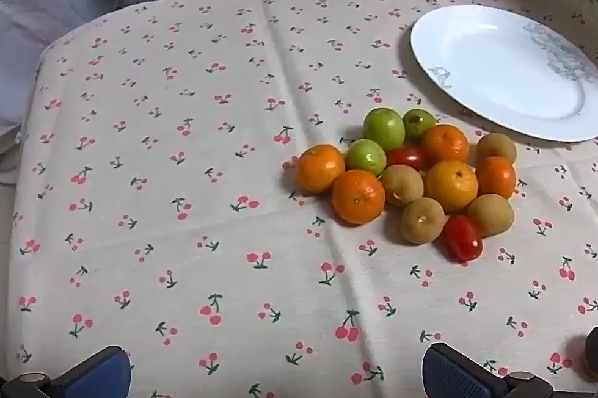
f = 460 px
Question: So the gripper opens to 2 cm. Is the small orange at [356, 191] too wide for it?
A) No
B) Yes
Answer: B) Yes

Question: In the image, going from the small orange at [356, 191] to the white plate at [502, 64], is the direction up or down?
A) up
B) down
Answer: A) up

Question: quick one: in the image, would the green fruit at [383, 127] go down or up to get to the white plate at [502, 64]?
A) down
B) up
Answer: B) up

